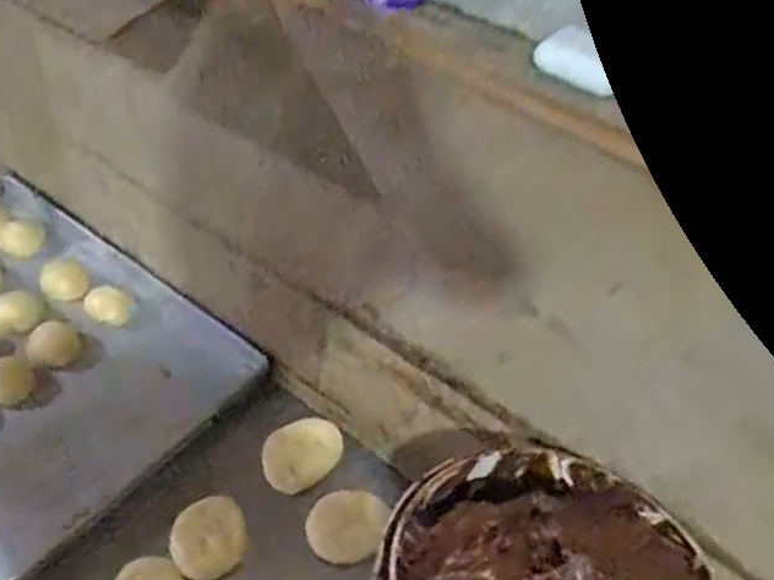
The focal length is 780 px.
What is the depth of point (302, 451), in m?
0.740
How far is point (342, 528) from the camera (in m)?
0.704
